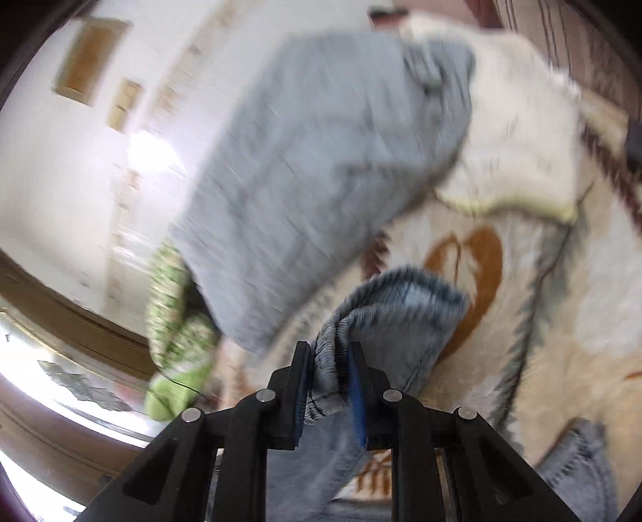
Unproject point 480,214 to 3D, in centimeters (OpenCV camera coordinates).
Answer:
(17.0, -7.5, 22.5)

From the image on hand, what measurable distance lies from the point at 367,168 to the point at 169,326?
640 millimetres

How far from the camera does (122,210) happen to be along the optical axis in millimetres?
670

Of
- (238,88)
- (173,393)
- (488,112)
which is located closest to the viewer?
(488,112)

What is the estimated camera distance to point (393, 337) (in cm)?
13.2

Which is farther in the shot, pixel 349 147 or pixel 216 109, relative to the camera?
pixel 216 109

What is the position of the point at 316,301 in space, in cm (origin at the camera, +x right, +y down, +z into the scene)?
(-1.5, 3.0, 39.9)

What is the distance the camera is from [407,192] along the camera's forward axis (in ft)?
0.916

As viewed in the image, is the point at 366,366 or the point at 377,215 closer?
the point at 366,366

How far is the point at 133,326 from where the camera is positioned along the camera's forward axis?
1021 millimetres

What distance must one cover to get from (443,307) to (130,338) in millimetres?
1422

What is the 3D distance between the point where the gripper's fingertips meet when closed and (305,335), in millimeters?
268

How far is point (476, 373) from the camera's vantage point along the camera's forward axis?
17.2 centimetres

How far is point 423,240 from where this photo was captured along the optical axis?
27.8 cm

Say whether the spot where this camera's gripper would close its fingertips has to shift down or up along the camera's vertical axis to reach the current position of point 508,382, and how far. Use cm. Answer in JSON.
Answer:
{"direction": "down", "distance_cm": 4.3}

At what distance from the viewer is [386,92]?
18.9 centimetres

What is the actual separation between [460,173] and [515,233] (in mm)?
103

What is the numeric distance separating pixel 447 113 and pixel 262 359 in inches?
20.01

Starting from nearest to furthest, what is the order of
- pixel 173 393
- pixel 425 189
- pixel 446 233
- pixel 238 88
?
pixel 446 233 → pixel 425 189 → pixel 238 88 → pixel 173 393

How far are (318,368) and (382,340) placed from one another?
0.132ft

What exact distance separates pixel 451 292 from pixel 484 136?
19.2 cm

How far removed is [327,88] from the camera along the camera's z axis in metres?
0.235

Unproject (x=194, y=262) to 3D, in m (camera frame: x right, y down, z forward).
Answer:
(-0.293, -0.047, 0.496)

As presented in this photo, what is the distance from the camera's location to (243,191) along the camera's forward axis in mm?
361

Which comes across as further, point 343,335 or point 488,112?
point 488,112

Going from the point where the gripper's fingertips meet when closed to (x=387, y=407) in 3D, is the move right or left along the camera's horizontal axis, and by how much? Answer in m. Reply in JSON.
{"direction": "right", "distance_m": 0.019}

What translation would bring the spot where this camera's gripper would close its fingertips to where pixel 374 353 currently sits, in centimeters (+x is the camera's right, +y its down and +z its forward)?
(2.6, 0.3, 0.4)
